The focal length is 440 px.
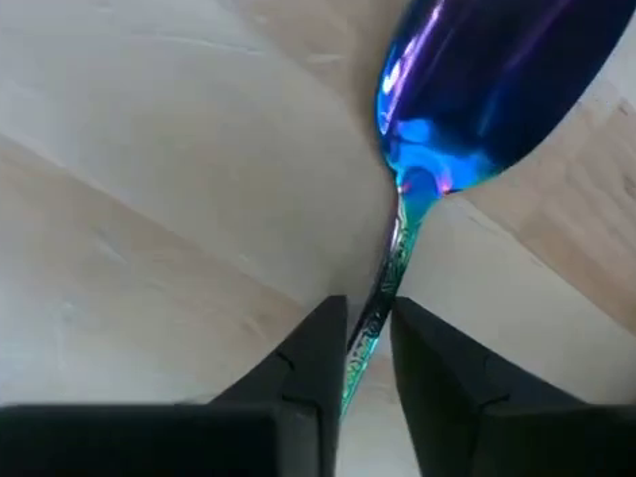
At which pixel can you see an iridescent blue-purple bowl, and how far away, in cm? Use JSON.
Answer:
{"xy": [502, 74], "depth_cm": 9.1}

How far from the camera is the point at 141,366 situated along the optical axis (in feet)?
0.33

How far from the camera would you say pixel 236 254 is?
97mm

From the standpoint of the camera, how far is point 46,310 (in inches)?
3.69

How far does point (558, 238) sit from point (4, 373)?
0.13 metres

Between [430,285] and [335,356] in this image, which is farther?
[430,285]

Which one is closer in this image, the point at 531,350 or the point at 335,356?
the point at 335,356

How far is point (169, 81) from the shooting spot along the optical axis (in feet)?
0.28

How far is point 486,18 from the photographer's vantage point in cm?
8.9

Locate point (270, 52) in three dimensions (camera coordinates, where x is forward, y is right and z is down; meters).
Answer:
(0.087, -0.009, -0.037)

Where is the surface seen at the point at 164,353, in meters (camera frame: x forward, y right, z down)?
(0.101, -0.035, 0.026)

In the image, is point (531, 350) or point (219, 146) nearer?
point (219, 146)

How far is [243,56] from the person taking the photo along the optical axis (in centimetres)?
8.7

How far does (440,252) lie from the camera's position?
0.347 feet

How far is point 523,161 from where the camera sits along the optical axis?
0.10 m

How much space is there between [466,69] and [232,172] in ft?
0.17

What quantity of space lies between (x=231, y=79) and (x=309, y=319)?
0.167ft

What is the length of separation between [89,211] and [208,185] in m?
0.02
